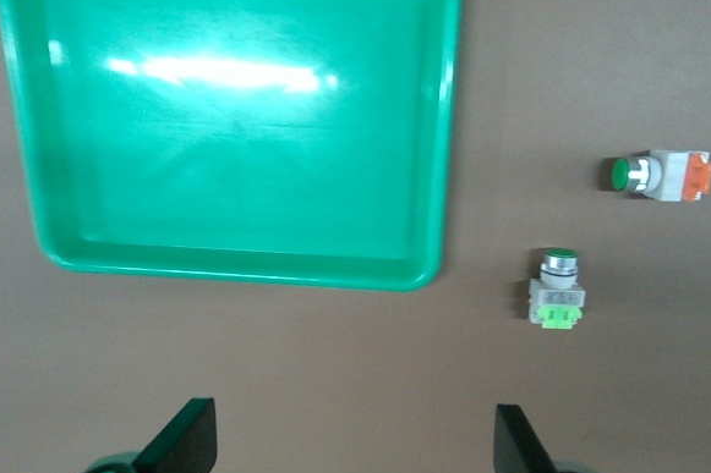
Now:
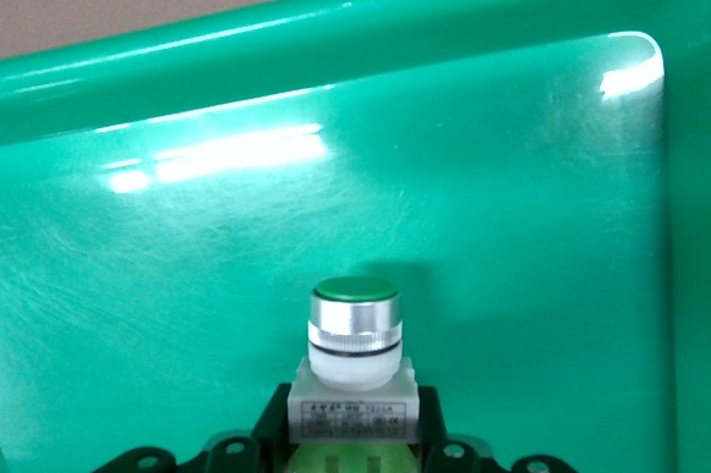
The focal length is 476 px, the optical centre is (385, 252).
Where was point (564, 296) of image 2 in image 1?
[376, 99]
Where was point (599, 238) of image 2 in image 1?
[394, 75]
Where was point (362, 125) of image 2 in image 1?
[301, 2]
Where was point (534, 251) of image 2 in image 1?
[366, 75]
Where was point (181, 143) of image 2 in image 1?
out of view
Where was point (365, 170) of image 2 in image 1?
[299, 23]
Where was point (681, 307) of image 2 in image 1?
[423, 112]
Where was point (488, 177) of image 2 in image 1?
[351, 37]
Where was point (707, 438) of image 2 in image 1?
[425, 172]
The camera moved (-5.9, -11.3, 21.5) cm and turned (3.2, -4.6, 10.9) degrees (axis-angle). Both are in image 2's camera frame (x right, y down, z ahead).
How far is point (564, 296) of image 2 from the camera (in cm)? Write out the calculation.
Same point in image 1: (376, 99)
Lens distortion: small
With the camera's turn undone = (376, 99) rotated by (-3.2, 4.6, -10.9) degrees = (388, 129)
Parallax in x = 388 - 564 = -176 px
Pixels from centre = 388 - 385 = 3 px
Depth = (focal length * move right - pixels from centre * move ahead) / parallax = (476 * (-5.9) - 3 * 21.5) / (-176) = (-2808.4 - 64.5) / (-176) = -2872.9 / (-176) = 16.3 cm
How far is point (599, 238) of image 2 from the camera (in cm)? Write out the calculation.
Same point in image 1: (394, 75)
Lens distortion: small
With the camera's turn undone = (394, 75) rotated by (-3.2, 4.6, -10.9) degrees = (401, 102)
Parallax in x = 401 - 599 = -198 px
Pixels from centre = 401 - 385 = 16 px
Depth = (focal length * move right - pixels from centre * move ahead) / parallax = (476 * (-5.9) - 16 * 21.5) / (-198) = (-2808.4 - 344) / (-198) = -3152.4 / (-198) = 15.9 cm
